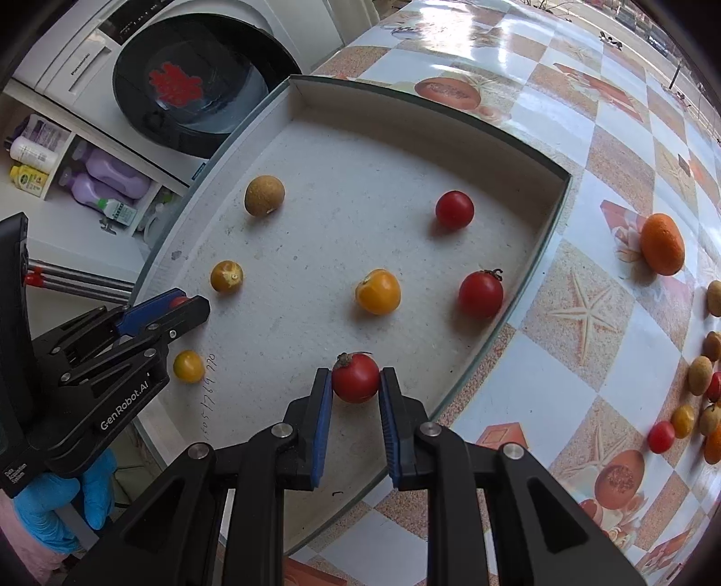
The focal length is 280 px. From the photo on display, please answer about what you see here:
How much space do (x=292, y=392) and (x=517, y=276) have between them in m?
0.139

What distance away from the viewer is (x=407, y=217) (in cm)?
14.8

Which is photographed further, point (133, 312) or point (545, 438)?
point (133, 312)

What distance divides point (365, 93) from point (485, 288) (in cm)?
14.5

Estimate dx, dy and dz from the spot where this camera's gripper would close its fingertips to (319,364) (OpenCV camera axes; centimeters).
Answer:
(-2.0, -0.5, 1.9)

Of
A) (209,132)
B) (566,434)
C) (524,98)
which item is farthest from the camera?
(209,132)

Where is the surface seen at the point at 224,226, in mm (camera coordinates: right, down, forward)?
(-98, -61, 188)

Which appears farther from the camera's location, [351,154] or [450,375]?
[351,154]

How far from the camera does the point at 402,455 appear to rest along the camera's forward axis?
71 mm

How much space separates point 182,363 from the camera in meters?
0.156

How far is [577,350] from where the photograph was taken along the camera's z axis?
113mm

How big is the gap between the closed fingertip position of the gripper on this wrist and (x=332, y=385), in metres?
0.015

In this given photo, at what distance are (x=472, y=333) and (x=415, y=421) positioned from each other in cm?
6.3

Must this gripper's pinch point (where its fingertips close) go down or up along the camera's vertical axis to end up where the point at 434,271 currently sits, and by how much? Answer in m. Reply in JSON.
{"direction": "up", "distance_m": 0.055}

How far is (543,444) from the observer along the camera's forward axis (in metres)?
0.110

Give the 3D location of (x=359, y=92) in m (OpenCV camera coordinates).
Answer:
(0.004, -0.144, 0.144)

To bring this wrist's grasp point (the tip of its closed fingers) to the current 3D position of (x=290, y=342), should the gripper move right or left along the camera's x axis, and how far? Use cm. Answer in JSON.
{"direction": "left", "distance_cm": 3.7}

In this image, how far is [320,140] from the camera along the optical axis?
0.176 meters

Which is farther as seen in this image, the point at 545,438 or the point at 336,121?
the point at 336,121

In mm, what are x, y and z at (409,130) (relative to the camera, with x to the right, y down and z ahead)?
(37, -116, 152)

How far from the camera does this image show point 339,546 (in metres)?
0.131

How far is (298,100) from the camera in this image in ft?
0.588

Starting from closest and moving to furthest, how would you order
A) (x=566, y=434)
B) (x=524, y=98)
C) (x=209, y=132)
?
(x=566, y=434) < (x=524, y=98) < (x=209, y=132)

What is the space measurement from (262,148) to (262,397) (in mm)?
190

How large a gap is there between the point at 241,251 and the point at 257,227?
0.065 ft

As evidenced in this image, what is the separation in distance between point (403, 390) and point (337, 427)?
0.137 ft

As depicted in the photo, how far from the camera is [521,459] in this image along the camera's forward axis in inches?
2.38
